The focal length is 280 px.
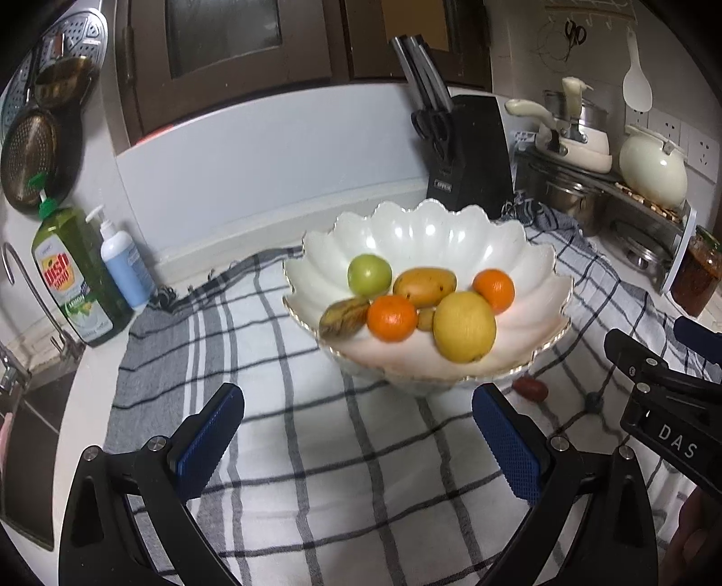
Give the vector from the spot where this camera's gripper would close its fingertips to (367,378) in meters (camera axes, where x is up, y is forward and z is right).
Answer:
(-0.029, 0.108, 0.009)

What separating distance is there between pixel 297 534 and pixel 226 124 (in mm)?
486

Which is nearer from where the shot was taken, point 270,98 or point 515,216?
point 270,98

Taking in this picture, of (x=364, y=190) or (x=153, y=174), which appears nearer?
(x=153, y=174)

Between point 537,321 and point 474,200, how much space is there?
10.55 inches

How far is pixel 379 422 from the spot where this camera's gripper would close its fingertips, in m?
0.096

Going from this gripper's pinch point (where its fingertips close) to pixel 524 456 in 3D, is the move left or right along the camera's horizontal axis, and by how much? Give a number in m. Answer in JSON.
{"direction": "right", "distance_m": 0.049}

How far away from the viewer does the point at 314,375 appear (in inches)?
9.69

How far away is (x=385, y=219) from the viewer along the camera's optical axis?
358mm

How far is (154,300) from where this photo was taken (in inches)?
13.52

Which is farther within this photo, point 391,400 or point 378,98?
point 378,98

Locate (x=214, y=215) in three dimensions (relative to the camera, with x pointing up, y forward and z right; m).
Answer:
(0.148, 0.392, -0.233)

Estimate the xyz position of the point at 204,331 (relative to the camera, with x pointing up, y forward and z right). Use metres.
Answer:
(-0.031, 0.307, -0.191)

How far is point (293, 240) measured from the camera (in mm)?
455

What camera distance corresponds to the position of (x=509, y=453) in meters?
0.071

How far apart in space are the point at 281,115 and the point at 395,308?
0.341 meters

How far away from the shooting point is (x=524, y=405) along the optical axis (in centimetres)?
19.4

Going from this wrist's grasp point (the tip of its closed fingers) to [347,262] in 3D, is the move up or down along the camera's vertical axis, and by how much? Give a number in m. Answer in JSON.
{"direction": "up", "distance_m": 0.088}

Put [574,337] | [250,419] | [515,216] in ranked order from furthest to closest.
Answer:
[515,216]
[574,337]
[250,419]

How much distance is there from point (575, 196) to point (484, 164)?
19.7cm

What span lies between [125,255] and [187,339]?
17.4cm

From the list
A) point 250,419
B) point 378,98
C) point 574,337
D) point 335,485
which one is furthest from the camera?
point 378,98

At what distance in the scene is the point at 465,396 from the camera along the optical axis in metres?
0.211

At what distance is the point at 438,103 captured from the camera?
1.028 feet

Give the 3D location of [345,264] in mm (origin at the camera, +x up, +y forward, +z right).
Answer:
(50, 337, -14)

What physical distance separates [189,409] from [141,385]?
90mm

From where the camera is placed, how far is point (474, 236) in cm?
33.4
